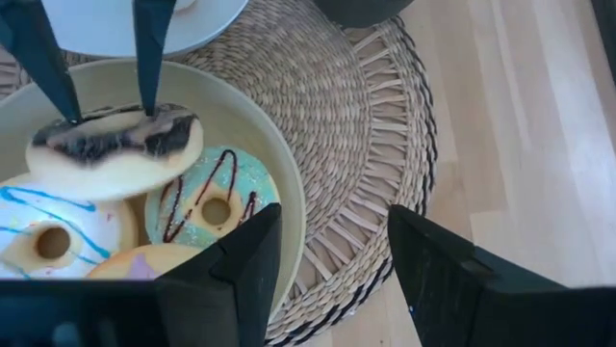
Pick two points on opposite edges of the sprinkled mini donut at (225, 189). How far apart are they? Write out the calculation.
True size ≈ 7.8 cm
Opposite edges: (148, 234), (261, 163)
Apparent size = √((261 − 148)² + (234 − 163)²) = 133 px
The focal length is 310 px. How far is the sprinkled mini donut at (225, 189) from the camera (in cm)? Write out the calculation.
Depth = focal length × true size / apparent size = 310 × 7.8 / 133 = 18.2 cm
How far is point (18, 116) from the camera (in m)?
0.20
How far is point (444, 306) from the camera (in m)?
0.07
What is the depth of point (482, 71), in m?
0.32
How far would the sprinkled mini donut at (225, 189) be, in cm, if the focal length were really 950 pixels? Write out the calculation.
Depth = focal length × true size / apparent size = 950 × 7.8 / 133 = 55.7 cm
